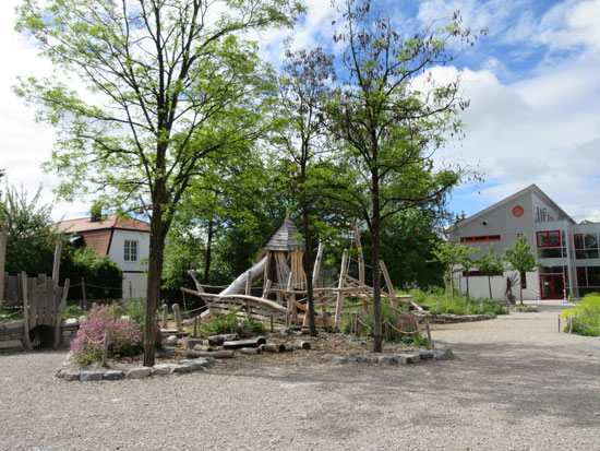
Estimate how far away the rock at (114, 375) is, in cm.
803.9
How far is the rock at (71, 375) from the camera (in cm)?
806.2
